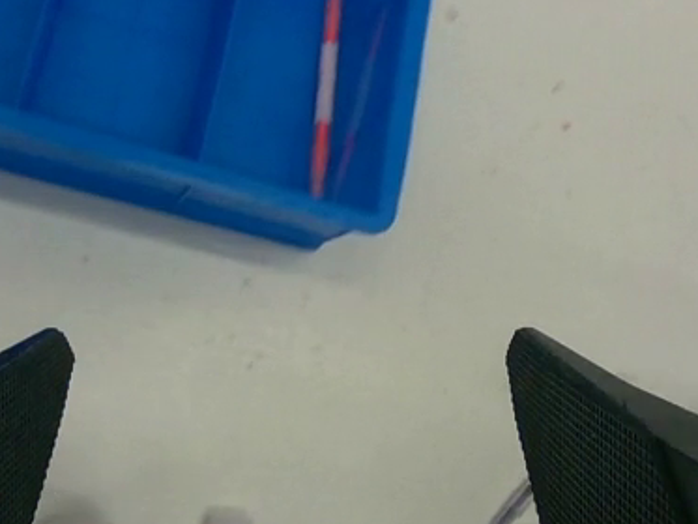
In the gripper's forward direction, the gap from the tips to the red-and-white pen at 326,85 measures 274 millimeters.
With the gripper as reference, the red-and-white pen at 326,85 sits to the right.
